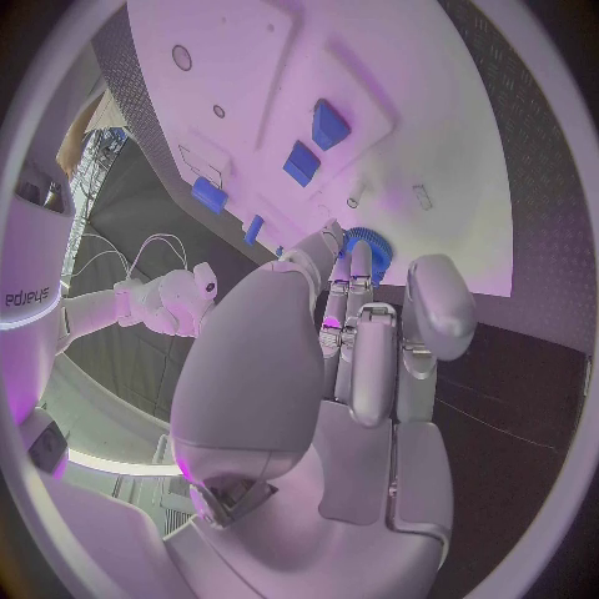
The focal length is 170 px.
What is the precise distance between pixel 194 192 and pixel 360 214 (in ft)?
0.880

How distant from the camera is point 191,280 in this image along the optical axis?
0.894 feet

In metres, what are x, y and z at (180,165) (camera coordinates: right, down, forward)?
(-0.231, -0.205, 0.229)

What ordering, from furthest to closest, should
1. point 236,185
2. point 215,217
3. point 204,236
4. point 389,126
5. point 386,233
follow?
point 204,236, point 215,217, point 236,185, point 386,233, point 389,126

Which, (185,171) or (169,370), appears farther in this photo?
(169,370)

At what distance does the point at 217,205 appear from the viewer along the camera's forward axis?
9.80 inches

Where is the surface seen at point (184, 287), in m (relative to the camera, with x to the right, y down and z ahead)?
(-0.217, -0.020, 0.263)

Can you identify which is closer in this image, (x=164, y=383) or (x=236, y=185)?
(x=236, y=185)

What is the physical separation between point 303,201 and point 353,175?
0.238 feet

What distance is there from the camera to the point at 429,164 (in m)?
0.073

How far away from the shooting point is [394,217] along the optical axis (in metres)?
0.127

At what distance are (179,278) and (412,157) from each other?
0.355 metres

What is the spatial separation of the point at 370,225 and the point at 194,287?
0.962ft

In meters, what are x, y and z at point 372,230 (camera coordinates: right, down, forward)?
(0.071, -0.058, 0.160)

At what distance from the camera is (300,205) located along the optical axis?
0.186m

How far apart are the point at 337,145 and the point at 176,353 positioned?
4.917ft

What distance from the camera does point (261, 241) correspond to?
0.347 m

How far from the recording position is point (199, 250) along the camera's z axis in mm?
990

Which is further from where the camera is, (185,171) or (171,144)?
(185,171)

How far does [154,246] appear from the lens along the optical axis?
81.4cm

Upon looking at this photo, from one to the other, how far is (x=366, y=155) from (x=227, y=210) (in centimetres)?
31.5

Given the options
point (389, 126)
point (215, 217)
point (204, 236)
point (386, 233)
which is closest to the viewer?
point (389, 126)

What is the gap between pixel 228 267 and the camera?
107.9 centimetres
